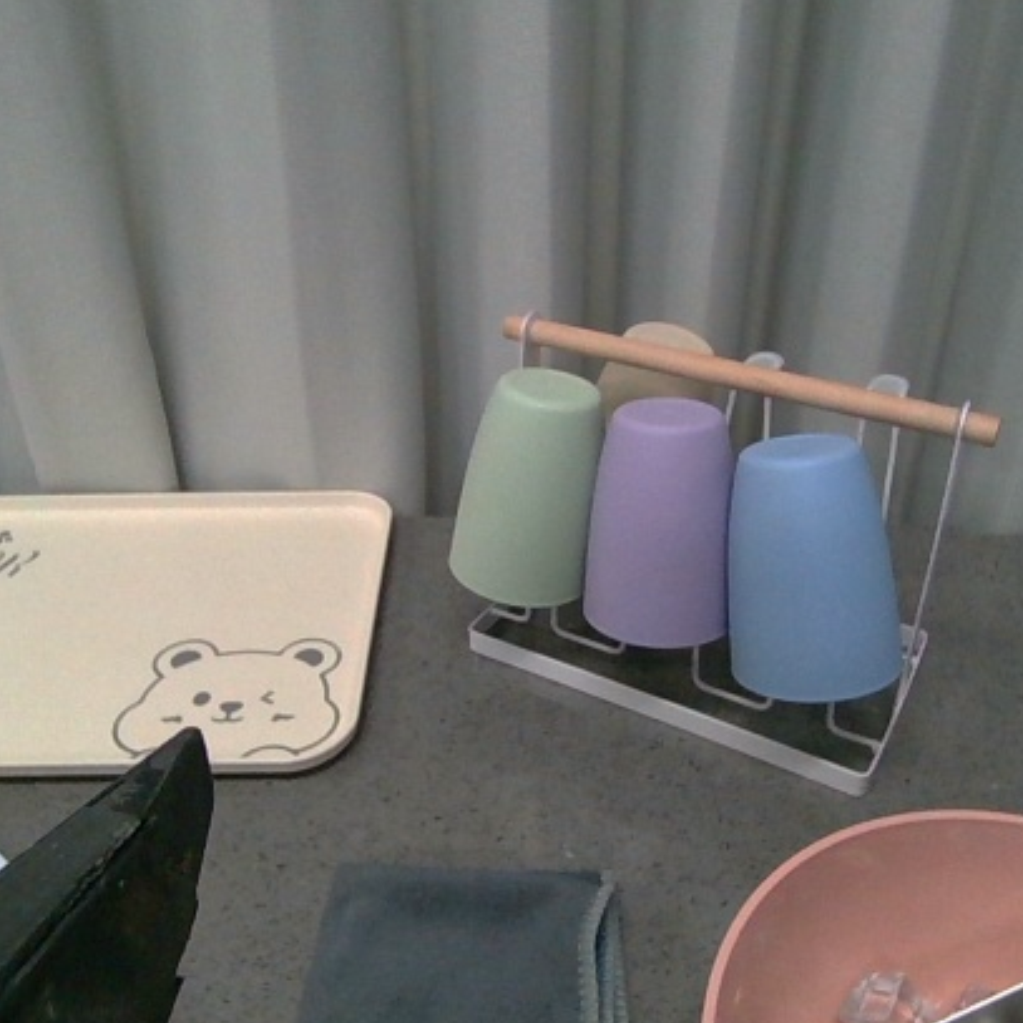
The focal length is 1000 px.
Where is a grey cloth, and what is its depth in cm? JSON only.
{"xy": [456, 999], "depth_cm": 37.2}
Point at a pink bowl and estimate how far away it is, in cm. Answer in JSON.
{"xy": [921, 973], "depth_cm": 34.9}
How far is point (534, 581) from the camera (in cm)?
51.0
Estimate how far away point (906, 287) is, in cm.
63.6
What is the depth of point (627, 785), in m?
0.483
